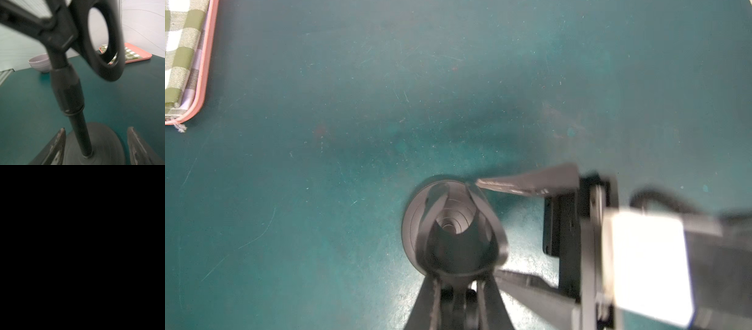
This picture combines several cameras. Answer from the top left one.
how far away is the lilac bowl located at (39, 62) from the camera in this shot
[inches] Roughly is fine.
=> 18 in
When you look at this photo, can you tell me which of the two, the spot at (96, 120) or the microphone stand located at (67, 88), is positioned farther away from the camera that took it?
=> the spot at (96, 120)
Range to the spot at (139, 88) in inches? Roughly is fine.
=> 11 in
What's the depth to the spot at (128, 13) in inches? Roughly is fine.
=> 22 in
